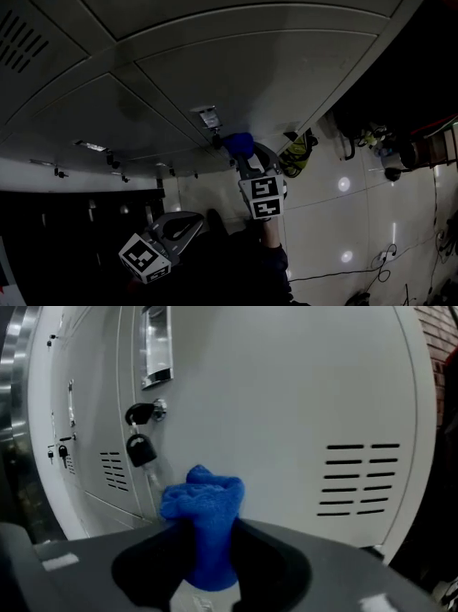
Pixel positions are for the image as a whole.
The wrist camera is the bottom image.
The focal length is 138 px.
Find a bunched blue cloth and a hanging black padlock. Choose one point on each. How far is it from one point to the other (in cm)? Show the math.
Bunched blue cloth: pixel (207, 506), depth ≈ 8.9 cm
Hanging black padlock: pixel (138, 449), depth ≈ 10.8 cm
Difference across the image ≈ 7.0 cm
Depth difference = 10.8 - 8.9 = 1.9 cm
Straight-line distance = sqrt(difference across the image^2 + depth difference^2) = sqrt(7.0^2 + 1.9^2) = 7.3 cm
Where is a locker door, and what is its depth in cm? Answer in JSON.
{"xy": [283, 357], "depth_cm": 7.8}
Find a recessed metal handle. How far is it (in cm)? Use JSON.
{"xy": [155, 341], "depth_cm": 11.2}
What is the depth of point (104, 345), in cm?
14.5
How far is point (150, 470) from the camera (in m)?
0.150
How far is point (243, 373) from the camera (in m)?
0.091
